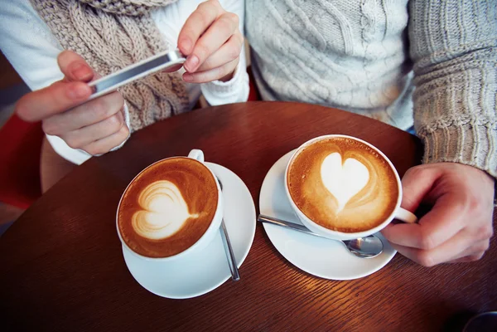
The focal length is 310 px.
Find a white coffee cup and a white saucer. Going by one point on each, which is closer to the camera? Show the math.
White coffee cup: pixel (358, 234), depth: about 28.6 cm
White saucer: pixel (207, 259), depth: about 32.7 cm
Comparison: 28.6 < 32.7
Closer to the camera: white coffee cup
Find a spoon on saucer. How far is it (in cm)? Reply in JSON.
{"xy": [353, 246], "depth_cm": 32.0}
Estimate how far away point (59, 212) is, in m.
0.38
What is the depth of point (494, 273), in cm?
30.8
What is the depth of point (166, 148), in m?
0.41
